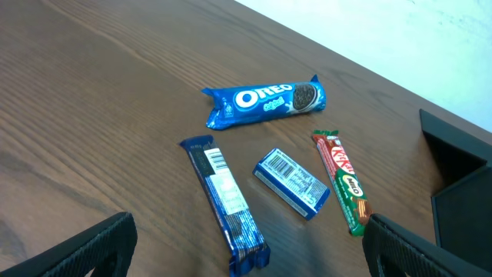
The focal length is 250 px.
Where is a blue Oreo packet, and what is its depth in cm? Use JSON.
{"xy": [250, 104], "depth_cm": 29.8}
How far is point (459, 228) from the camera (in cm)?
26.8
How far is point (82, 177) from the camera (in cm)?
22.0
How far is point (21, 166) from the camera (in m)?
0.21
